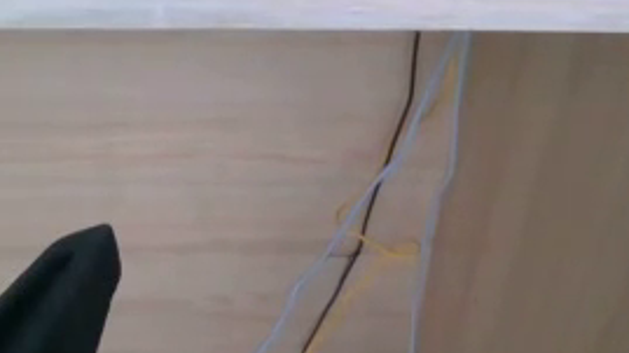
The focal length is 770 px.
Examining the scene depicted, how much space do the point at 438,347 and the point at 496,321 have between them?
27.5 cm

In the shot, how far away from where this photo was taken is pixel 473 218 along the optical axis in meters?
0.83

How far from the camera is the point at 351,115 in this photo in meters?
0.90

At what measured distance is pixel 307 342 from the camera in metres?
1.17

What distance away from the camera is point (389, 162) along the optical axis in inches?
37.05

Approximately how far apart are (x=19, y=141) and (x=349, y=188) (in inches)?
15.22

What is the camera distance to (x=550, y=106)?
0.61 metres

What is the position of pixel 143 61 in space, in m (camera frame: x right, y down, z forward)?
(-0.179, -0.117, 0.855)

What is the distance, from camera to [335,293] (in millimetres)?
1094

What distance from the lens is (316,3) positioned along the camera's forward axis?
0.26 meters

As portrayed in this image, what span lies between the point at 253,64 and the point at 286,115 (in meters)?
0.07

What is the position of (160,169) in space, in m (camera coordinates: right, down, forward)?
(-0.182, -0.004, 0.947)

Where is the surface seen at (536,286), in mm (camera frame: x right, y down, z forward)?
(188, 93, 633)

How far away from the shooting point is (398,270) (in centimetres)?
106.2

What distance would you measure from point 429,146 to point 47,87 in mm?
428

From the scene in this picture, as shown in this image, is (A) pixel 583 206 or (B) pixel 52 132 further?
(B) pixel 52 132

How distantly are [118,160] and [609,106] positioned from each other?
23.79 inches

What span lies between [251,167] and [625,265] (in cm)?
55.1

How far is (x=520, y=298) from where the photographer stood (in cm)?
67.4
